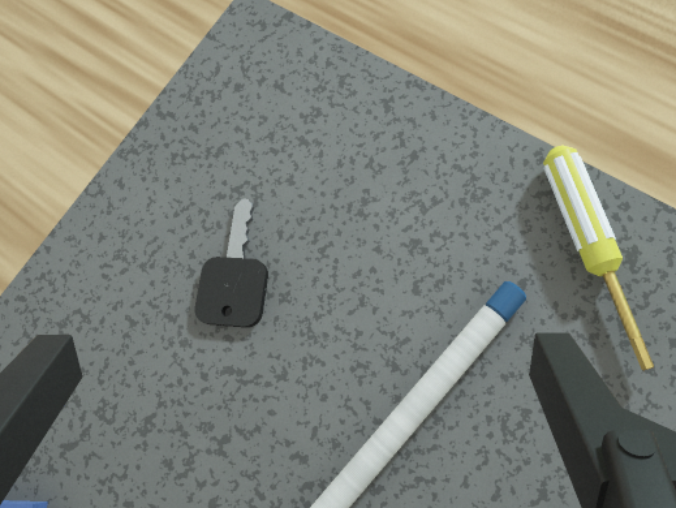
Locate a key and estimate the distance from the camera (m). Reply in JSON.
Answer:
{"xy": [233, 279], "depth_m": 0.225}

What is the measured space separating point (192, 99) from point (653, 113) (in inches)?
7.01

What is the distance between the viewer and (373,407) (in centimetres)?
20.5

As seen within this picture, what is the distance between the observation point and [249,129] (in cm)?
24.5

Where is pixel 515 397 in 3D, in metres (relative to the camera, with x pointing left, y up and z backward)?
(-0.058, -0.047, -0.197)

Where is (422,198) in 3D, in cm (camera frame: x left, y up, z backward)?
(-3.1, 2.0, -22.2)

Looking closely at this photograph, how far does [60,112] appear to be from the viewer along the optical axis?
266 millimetres

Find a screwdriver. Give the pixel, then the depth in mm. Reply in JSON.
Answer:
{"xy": [591, 233], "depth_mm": 194}

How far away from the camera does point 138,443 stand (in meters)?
0.22

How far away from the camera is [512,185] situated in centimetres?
21.7

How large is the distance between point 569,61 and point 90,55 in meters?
0.20

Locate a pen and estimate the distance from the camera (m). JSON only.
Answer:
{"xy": [405, 418], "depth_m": 0.193}

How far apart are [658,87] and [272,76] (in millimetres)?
147

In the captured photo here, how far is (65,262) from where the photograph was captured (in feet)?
0.80

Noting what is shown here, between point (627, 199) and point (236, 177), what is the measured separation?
14.4 centimetres

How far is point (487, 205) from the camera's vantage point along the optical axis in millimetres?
217

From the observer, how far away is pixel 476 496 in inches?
7.54
